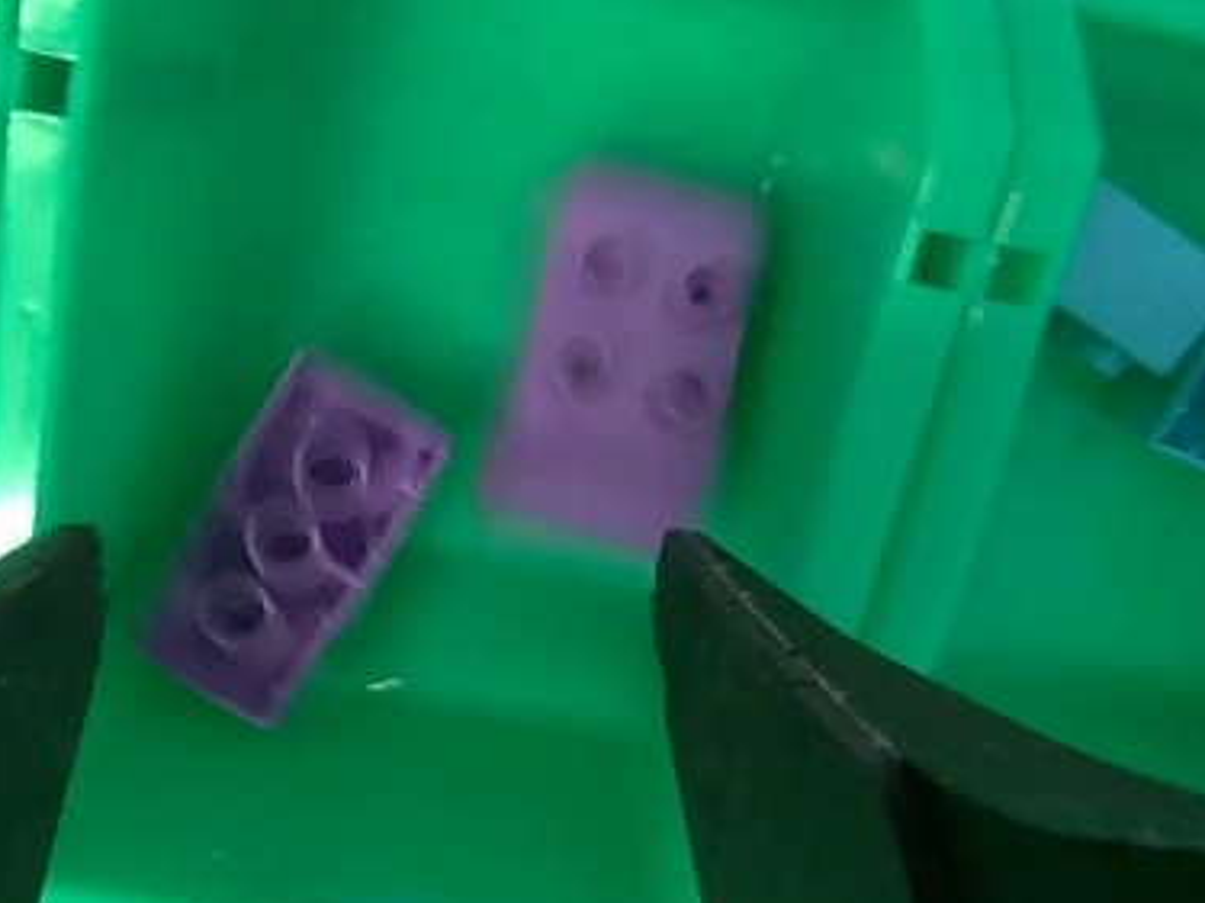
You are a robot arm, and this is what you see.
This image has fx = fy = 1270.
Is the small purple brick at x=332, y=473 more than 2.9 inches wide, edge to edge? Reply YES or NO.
NO

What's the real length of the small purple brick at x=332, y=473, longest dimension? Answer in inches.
Roughly 2.5 inches.

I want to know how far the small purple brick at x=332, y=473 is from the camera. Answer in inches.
Around 9.0 inches.

